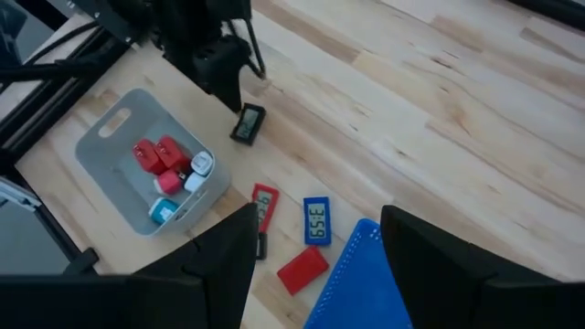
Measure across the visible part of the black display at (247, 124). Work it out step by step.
Physical size ≈ 6.4 cm
Opposite edges: (240, 142), (256, 105)
Size in pixels = √((256 − 240)² + (142 − 105)²) = 40 px
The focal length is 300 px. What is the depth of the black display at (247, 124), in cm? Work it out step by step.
Distance = focal length × physical size / size in pixels = 300 × 6.4 / 40 = 48.0 cm
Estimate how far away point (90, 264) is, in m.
0.45
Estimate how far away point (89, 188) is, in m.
0.50
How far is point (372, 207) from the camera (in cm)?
40.7
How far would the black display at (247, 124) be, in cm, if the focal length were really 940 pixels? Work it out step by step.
Distance = focal length × physical size / size in pixels = 940 × 6.4 / 40 = 150.4 cm
